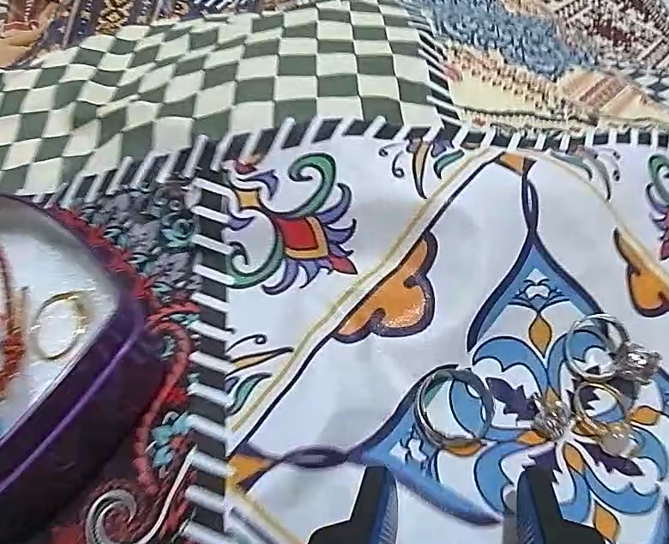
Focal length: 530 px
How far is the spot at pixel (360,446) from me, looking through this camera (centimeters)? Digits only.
12.7

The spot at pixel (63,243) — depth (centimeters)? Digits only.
13.7

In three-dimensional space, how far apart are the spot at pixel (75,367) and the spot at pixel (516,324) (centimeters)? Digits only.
12.0

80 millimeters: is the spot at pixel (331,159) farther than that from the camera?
yes

